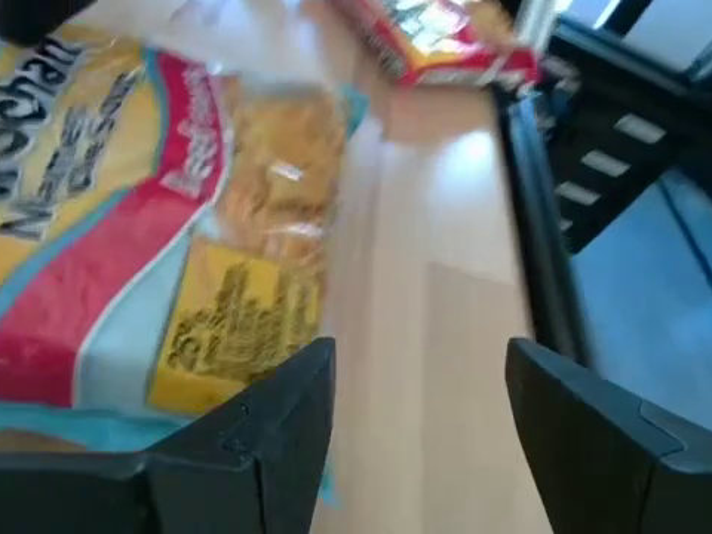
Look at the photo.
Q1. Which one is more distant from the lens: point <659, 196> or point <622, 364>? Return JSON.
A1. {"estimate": "point <659, 196>"}

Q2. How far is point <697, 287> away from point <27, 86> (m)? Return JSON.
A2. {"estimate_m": 2.418}

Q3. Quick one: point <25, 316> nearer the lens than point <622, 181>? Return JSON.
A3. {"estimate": true}

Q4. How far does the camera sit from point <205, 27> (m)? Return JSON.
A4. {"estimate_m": 0.250}

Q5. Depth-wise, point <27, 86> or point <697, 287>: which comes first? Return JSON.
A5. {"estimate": "point <27, 86>"}

